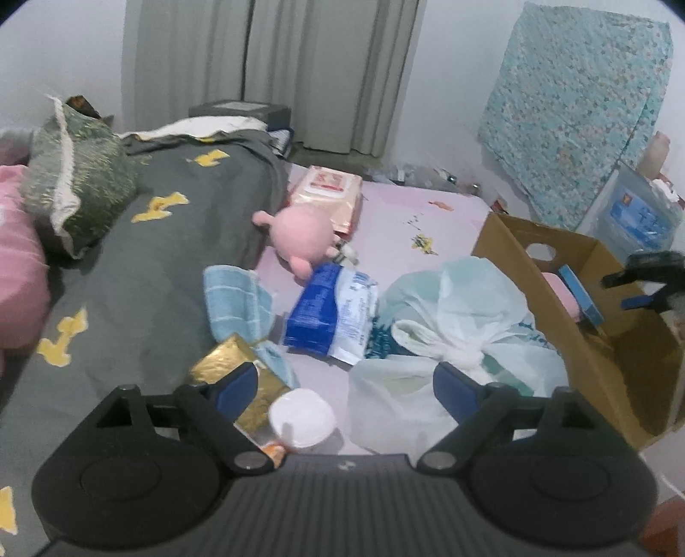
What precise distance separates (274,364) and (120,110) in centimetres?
260.6

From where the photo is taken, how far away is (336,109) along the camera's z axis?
207.1cm

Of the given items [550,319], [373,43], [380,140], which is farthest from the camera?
[380,140]

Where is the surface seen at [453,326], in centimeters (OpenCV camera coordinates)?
(9.5, 3.3, 27.3)

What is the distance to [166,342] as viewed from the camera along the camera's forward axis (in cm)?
23.9

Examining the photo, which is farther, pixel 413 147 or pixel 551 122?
pixel 413 147

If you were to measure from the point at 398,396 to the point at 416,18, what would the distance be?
2327 millimetres

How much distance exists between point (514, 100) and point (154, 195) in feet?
6.293

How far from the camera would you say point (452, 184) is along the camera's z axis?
1.868 meters

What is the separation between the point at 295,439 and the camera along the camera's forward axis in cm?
20.9

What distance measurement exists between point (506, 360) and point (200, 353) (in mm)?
267

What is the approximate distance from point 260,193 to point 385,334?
304mm

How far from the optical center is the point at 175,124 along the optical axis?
26.22 inches

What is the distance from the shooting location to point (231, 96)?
195.9 centimetres

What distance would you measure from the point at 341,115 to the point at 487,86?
1071mm

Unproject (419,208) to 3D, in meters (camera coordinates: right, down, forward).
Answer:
(0.161, -0.178, 0.672)

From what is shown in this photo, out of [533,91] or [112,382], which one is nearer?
[112,382]

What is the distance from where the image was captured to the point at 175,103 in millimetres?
1893

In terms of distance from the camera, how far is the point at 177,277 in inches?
11.16

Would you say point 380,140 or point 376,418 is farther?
point 380,140

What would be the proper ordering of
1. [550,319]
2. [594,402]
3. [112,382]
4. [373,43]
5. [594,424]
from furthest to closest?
[373,43] → [550,319] → [594,402] → [112,382] → [594,424]

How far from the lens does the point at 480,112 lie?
1784 millimetres

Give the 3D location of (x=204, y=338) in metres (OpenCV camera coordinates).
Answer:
(-0.130, 0.045, 0.273)
